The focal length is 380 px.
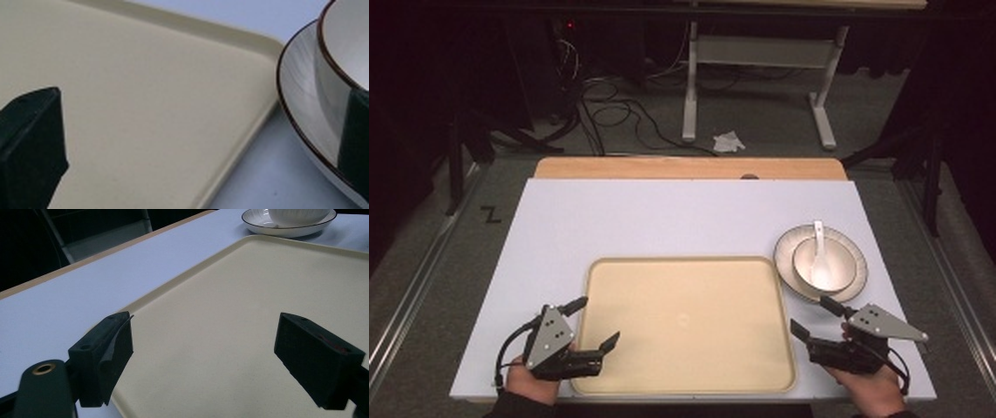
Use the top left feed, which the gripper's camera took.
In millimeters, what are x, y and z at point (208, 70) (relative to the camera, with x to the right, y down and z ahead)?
(16, -23, 253)

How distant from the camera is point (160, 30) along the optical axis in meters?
0.294

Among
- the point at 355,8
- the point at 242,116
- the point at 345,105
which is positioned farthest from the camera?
the point at 242,116

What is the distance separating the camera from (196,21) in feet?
0.926

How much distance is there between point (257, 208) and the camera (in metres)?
0.177

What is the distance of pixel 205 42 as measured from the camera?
0.277m

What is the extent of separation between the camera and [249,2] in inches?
12.83

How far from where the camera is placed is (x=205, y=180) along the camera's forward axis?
0.613 feet

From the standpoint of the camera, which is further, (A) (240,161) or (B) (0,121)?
(A) (240,161)

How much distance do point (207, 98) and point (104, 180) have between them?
0.262 feet

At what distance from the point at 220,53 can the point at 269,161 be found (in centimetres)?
9.7

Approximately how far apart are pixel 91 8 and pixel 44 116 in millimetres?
266

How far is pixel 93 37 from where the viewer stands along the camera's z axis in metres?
0.294

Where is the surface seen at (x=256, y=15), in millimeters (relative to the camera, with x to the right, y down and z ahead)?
(58, -73, 309)

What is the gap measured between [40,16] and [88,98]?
13.1 cm

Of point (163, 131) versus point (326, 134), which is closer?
point (326, 134)

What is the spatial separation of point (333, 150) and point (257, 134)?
1.96 inches

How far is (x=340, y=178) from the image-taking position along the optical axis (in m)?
0.137

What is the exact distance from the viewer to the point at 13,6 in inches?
13.66

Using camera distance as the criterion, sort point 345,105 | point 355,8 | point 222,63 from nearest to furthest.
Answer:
point 345,105 < point 355,8 < point 222,63

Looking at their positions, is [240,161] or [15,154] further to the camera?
[240,161]

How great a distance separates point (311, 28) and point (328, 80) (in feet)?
0.298

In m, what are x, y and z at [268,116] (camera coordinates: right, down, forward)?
(0.045, 0.006, 0.207)
